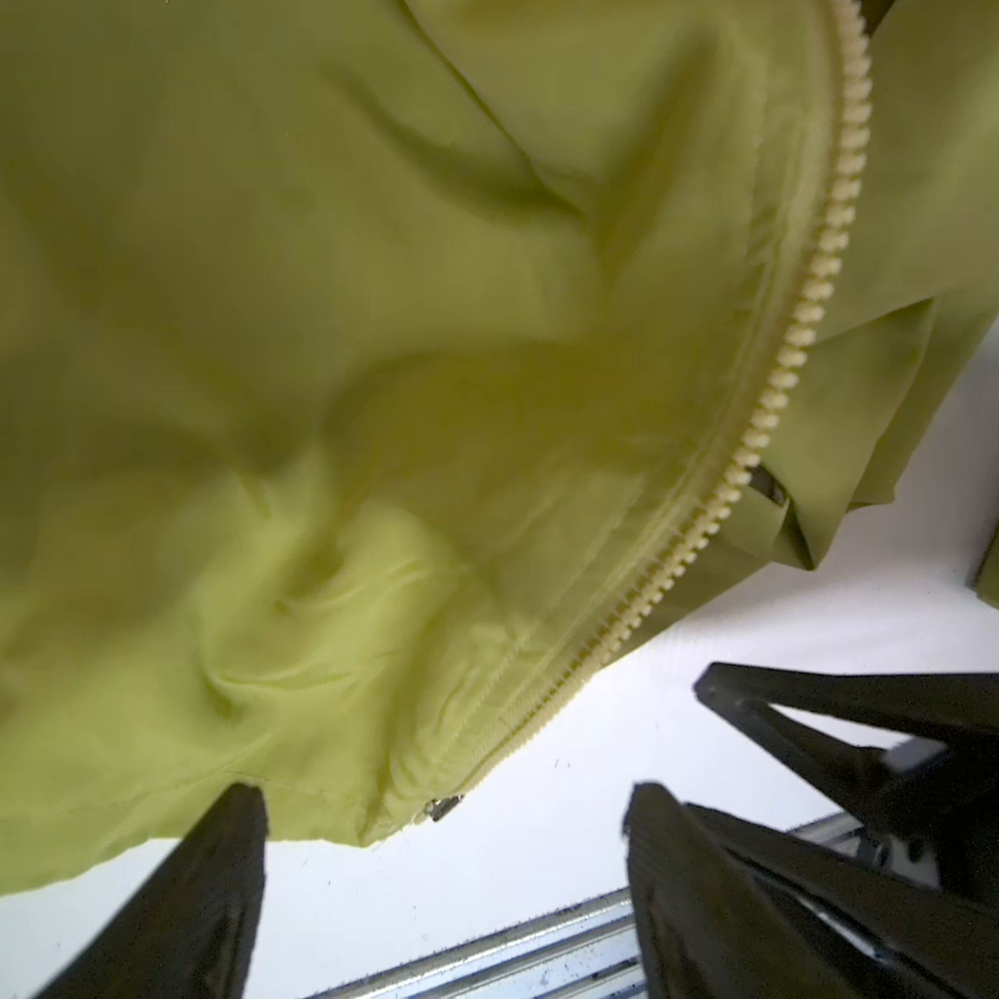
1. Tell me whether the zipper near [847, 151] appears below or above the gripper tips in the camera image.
The zipper near [847, 151] appears above the gripper tips in the camera image.
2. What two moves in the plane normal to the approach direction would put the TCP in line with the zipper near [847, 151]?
To aim the arm at the zipper near [847, 151], jog it 2.8 in to the right and 3.7 in up.
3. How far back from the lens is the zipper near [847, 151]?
The distance between the lens and the zipper near [847, 151] is 3.8 in.
